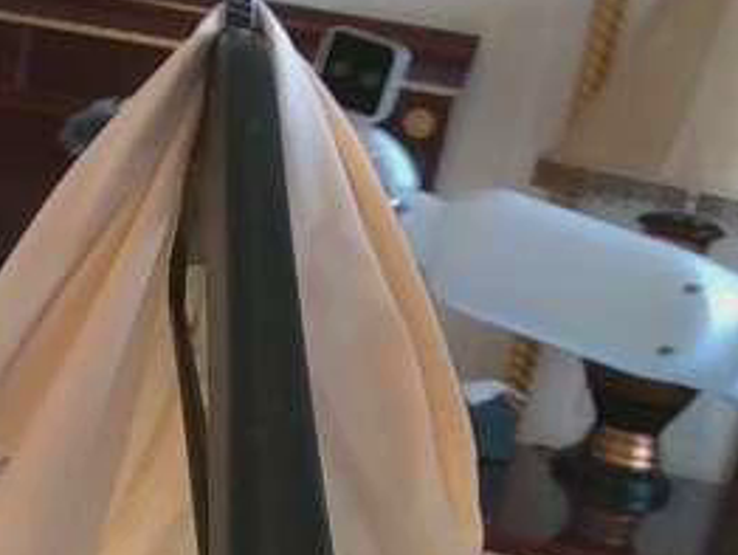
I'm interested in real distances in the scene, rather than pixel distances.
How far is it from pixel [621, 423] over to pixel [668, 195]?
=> 35.0 centimetres
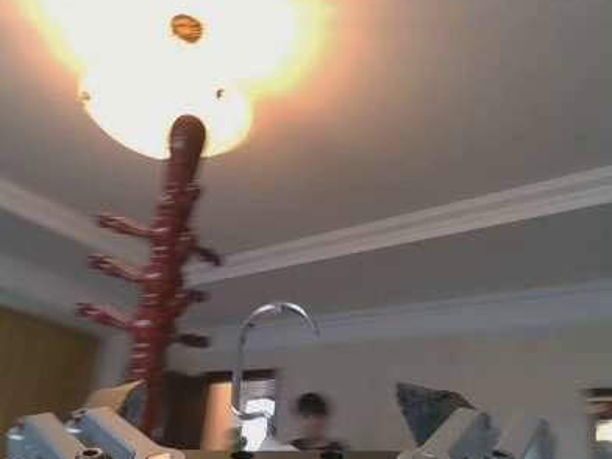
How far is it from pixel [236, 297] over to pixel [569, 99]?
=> 294.5 centimetres
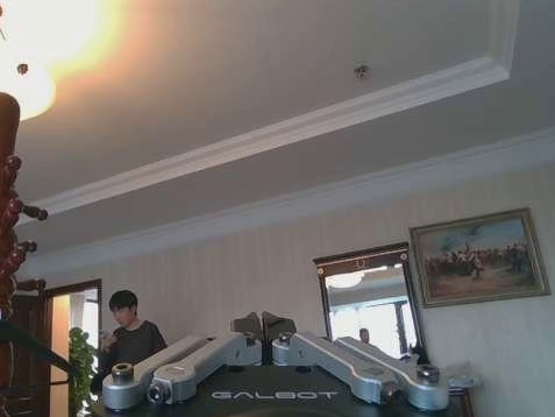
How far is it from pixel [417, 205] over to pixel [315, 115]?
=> 120.5 centimetres
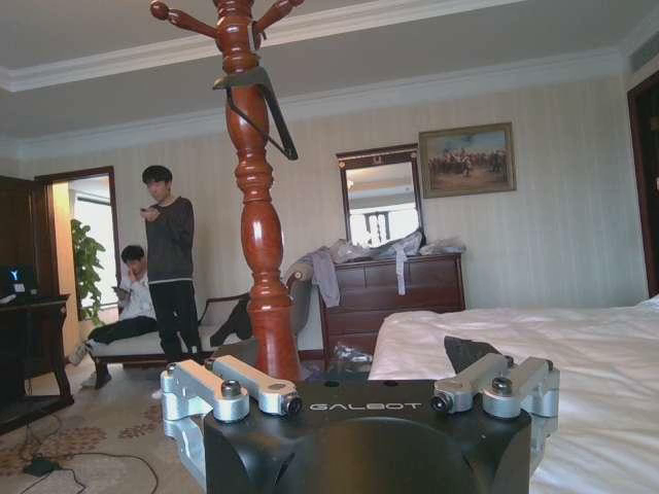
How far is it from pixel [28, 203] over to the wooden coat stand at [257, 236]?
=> 461.1 centimetres
